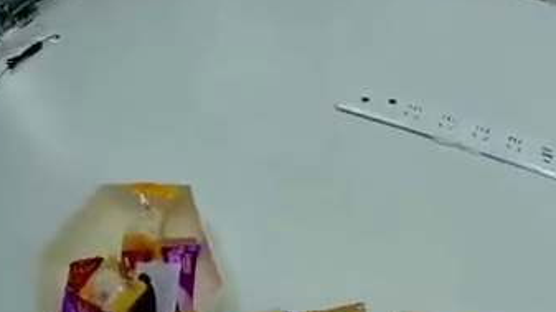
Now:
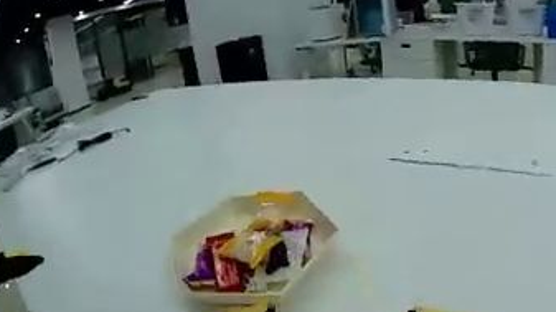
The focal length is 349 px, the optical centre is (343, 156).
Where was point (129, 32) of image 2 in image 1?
out of view
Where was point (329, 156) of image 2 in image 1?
[257, 92]
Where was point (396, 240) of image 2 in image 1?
[317, 289]
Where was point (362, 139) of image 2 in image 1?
[308, 64]
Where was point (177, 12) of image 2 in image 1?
out of view
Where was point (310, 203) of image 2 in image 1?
[196, 211]
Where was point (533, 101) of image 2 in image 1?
[549, 32]
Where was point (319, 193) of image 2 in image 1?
[226, 170]
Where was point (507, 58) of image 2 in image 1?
out of view
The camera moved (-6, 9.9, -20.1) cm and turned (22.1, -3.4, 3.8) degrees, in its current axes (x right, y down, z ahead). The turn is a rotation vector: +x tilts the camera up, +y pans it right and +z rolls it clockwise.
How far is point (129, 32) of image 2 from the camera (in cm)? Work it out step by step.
Match in image 1: out of view, so can't triangulate
Estimated depth ~ 518.3 cm
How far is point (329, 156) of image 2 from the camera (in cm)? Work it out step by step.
Match in image 1: (257, 92)
Lens distortion: small
Corrected for the turn = (257, 92) rotated by (-22.1, 3.4, -3.8) degrees = (279, 233)
Parallax in y = 233 - 156 = 77 px
Pixels from centre = 233 - 156 = 77 px
Depth = (focal length * move down - pixels from centre * move ahead) / parallax = (349 * 9.9 - 77 * (-20.1)) / 77 = (3455.1 - (-1547.7)) / 77 = 5002.8 / 77 = 65.0 cm
